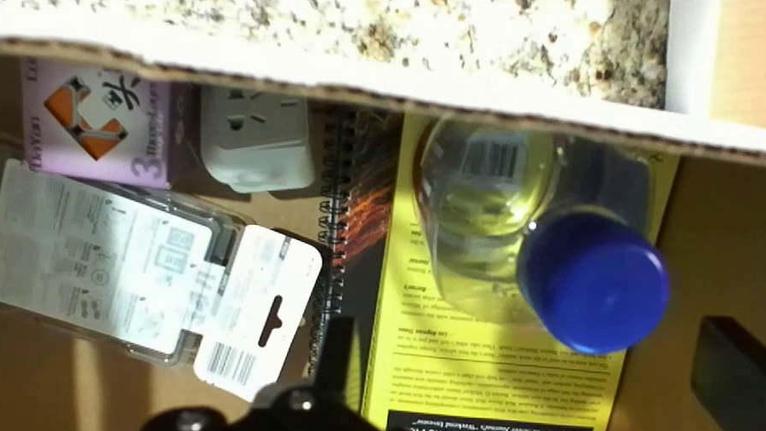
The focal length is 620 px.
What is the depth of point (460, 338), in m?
0.340
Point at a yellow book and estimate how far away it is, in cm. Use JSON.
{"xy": [476, 383], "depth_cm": 35.0}
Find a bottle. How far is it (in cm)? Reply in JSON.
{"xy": [533, 198], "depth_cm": 17.5}
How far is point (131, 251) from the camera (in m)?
0.329
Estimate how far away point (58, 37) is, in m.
0.083
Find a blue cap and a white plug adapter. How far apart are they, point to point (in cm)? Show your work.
Blue cap: pixel (593, 274), depth ≈ 13.6 cm
White plug adapter: pixel (257, 149), depth ≈ 28.1 cm
Difference across the image ≈ 12.4 cm
Depth difference = 28.1 - 13.6 = 14.5 cm
Straight-line distance = √(difference across the image² + depth difference²) = √(12.4² + 14.5²) = 19.1 cm
